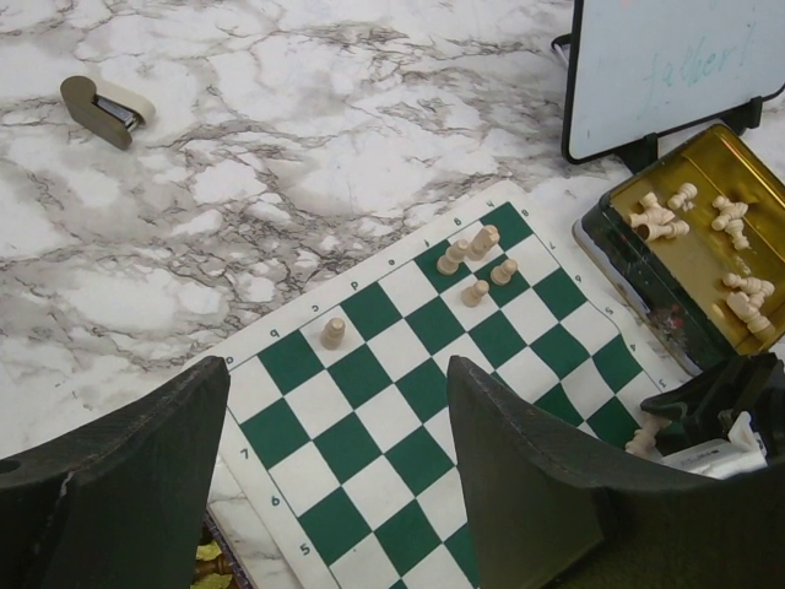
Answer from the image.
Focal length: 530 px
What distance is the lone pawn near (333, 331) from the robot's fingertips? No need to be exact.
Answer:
The gap is 9 in.
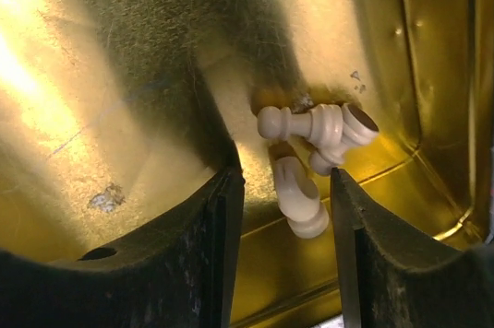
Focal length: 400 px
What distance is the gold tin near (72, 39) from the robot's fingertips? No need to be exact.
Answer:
The gap is 3 in.
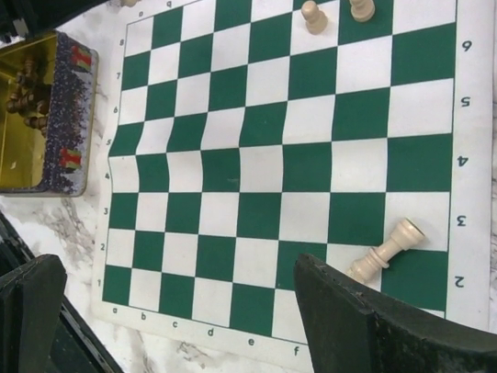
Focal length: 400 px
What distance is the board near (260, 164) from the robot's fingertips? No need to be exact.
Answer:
The gap is 8 in.
